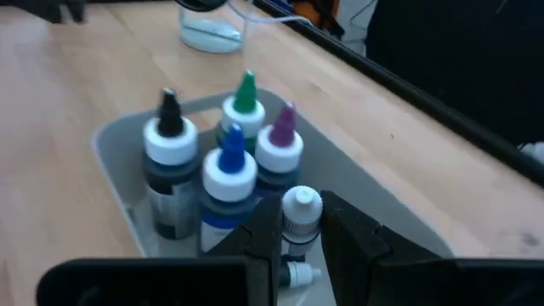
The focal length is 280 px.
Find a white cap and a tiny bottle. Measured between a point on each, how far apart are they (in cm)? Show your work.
White cap: at (171, 151), depth: about 14.8 cm
Tiny bottle: at (171, 132), depth: about 14.9 cm
Difference in the image plane: about 1.1 cm
Depth difference = 14.9 - 14.8 = 0.1 cm
Distance = sqrt(difference in the image plane^2 + depth difference^2) = sqrt(1.1^2 + 0.1^2) = 1.1 cm
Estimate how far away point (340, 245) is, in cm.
7.9
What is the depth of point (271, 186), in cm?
15.9
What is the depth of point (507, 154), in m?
0.36
